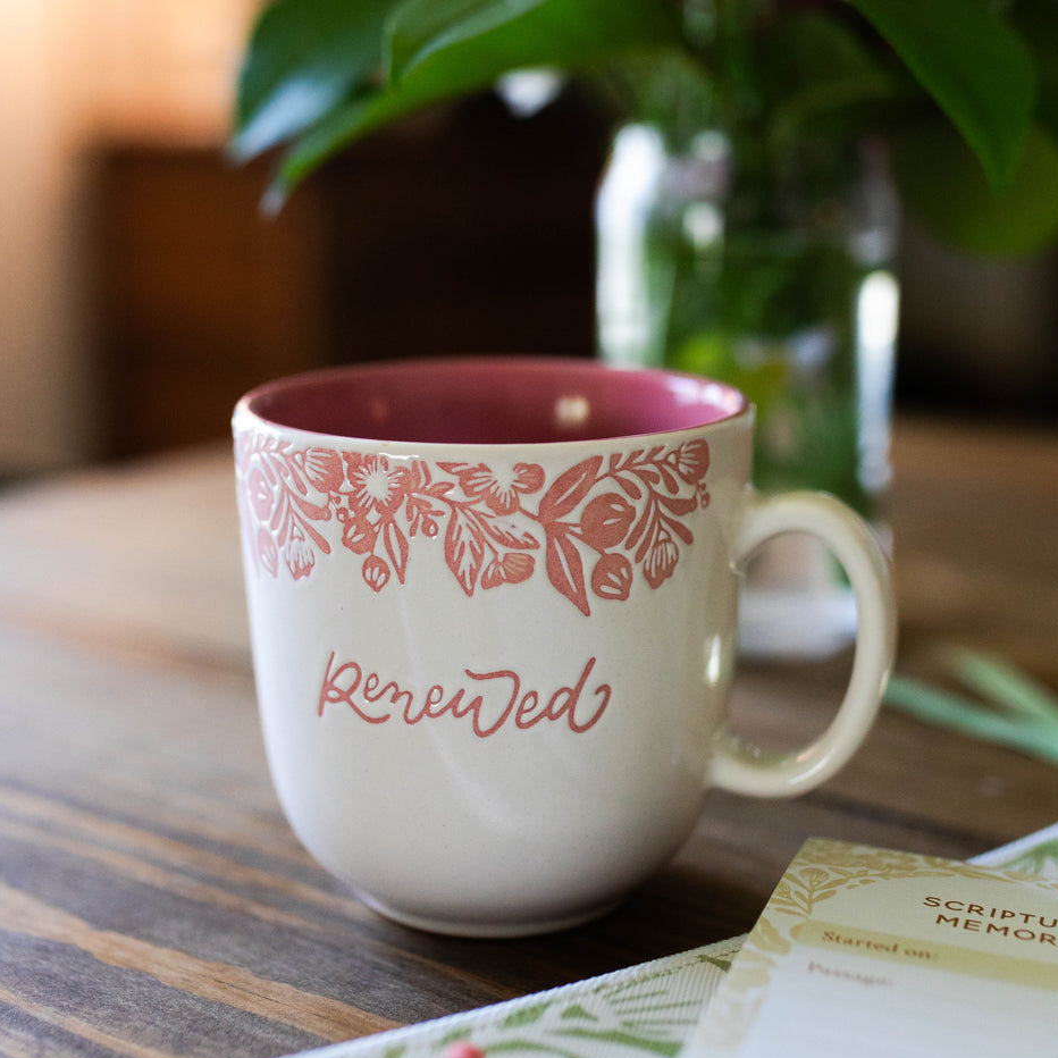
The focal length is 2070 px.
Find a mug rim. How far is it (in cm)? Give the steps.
Position in the image: (668, 384)
Edge pixels: (237, 402), (748, 402)
Apparent span = 748 - 237 = 511 px
True span ≈ 10.2 cm
Distance = focal length * true span / apparent span = 2070 * 10.2 / 511 = 41.3 cm
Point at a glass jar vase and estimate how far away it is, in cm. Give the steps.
Position in the image: (765, 330)
Edge pixels: (711, 132), (850, 639)
Apparent span = sqrt((850 - 711)^2 + (639 - 132)^2) = 526 px
True span ≈ 13.7 cm
Distance = focal length * true span / apparent span = 2070 * 13.7 / 526 = 53.9 cm
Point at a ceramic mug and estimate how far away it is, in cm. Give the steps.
Position in the image: (513, 628)
Edge pixels: (243, 535), (856, 740)
Apparent span = sqrt((856 - 243)^2 + (740 - 535)^2) = 646 px
True span ≈ 11.5 cm
Distance = focal length * true span / apparent span = 2070 * 11.5 / 646 = 36.8 cm
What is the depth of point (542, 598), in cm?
35.6
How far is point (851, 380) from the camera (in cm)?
54.3
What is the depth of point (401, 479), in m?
0.354
